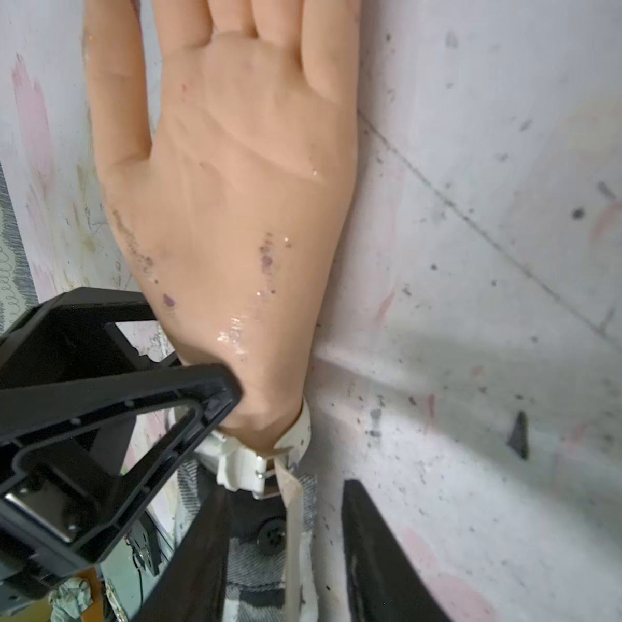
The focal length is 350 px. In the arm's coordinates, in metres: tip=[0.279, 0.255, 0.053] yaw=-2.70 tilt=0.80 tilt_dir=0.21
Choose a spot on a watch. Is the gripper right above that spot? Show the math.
Watch: at (246, 469)
Spot straight below the gripper: (369, 430)
Gap right in the image ~ -0.032 m
Gap up in the image ~ -0.016 m
Image right, in the arm's axes = (cos(yaw), sin(yaw)) = (cos(-2.70), sin(-2.70)) = (-0.904, -0.427)
Image up, in the arm's axes = (-sin(yaw), cos(yaw)) = (0.427, -0.904)
Move = gap right * image right + gap up * image up = -0.032 * (-0.904, -0.427) + (-0.016) * (0.427, -0.904) = (0.022, 0.028) m
Goal = tip + move = (0.279, 0.255) + (0.022, 0.028) = (0.301, 0.283) m
Length of the move = sqrt(0.022**2 + 0.028**2) = 0.036 m
Lined up (within 0.02 m)? 0.036 >= 0.02, so no
